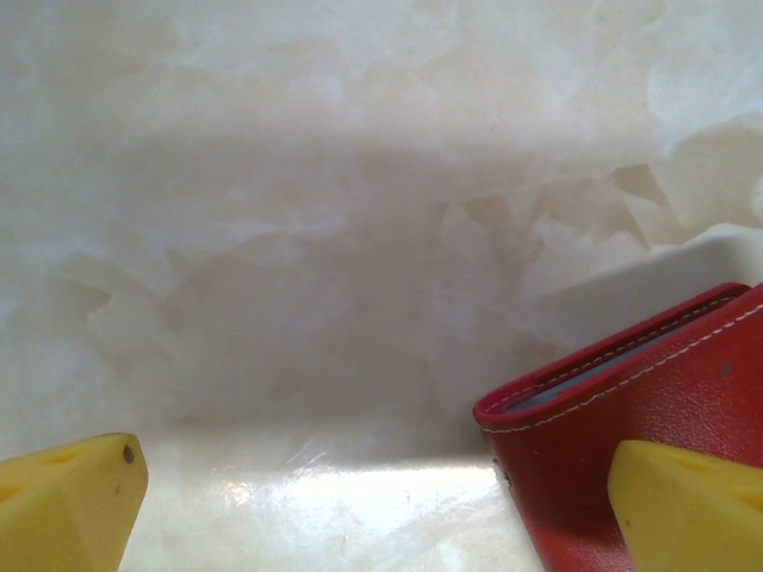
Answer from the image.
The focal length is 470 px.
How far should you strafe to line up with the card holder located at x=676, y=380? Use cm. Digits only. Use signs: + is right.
+6.3

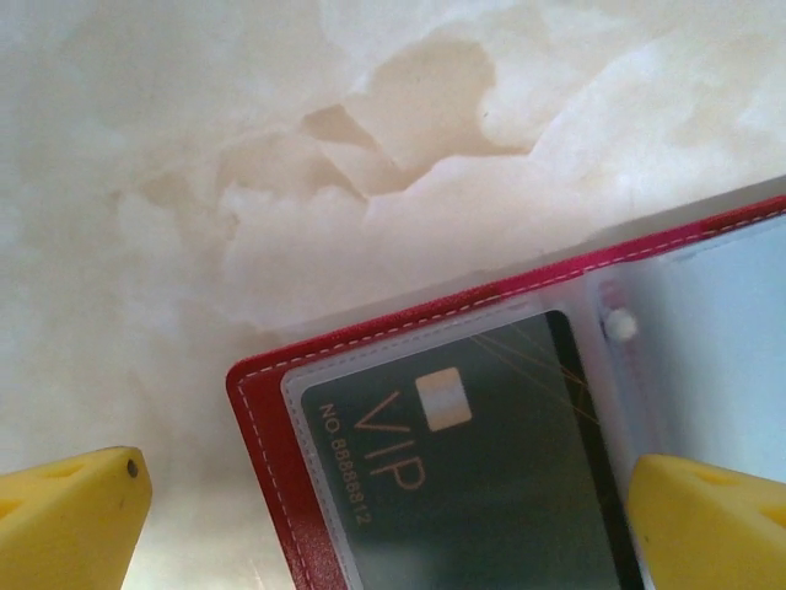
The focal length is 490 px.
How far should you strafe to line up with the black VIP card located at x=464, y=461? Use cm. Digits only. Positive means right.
+1.5

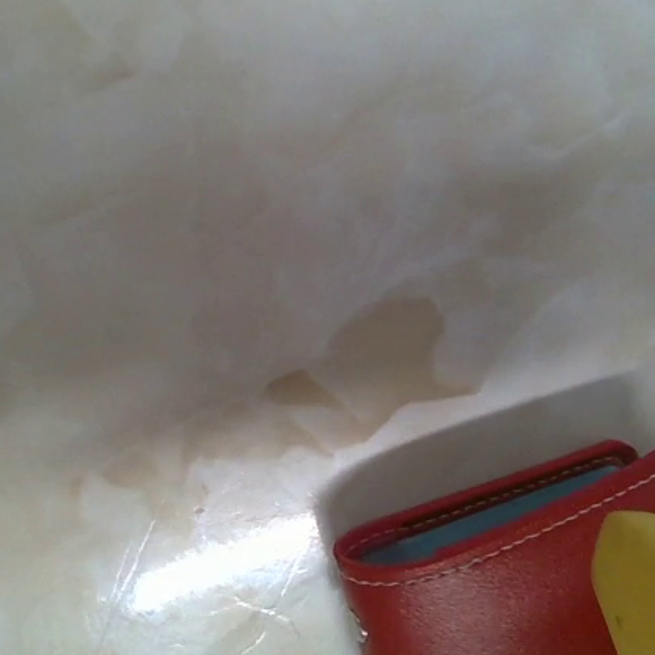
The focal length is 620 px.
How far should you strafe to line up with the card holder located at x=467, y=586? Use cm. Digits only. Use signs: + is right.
+3.4

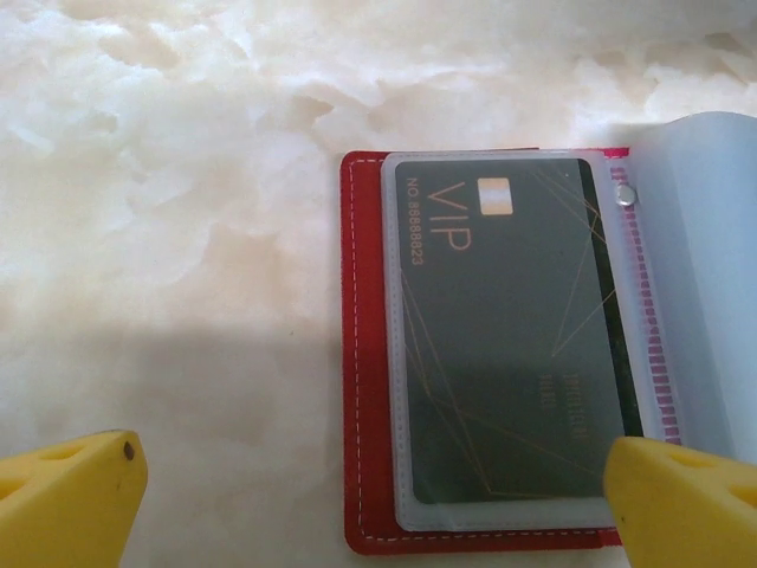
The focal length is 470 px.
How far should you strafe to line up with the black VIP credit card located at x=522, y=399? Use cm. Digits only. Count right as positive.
+3.4

